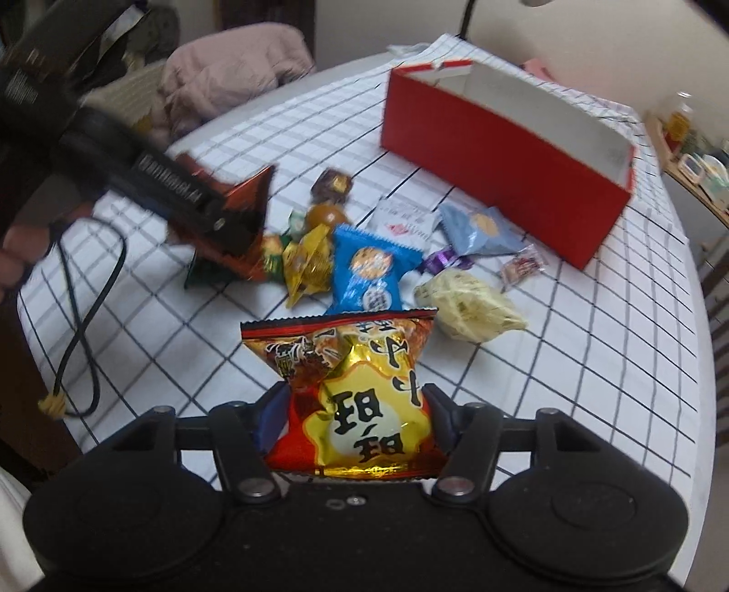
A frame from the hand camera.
What's the z-distance of the yellow-and-red snack bag at column 360, row 364 from the camera? Answer: approximately 12.3 centimeters
Is pixel column 418, row 109 further away from the camera than pixel column 471, row 53? Return a boolean. Answer: false
Give me the depth of pixel column 421, row 440. Answer: approximately 11.5 centimeters
Tell me the distance between the camera and pixel column 277, row 254. Answer: approximately 27.1 centimeters
whether pixel column 135, row 232 is farther from the viewer than pixel column 500, row 300
Return a boolean. Answer: true
How far away does pixel column 415, row 273 sit from the point where this was shot? Answer: approximately 28.0 centimeters
What is the Euclidean distance between the yellow-and-red snack bag at column 360, row 364 and pixel column 135, row 232? Answer: approximately 30.1 centimeters
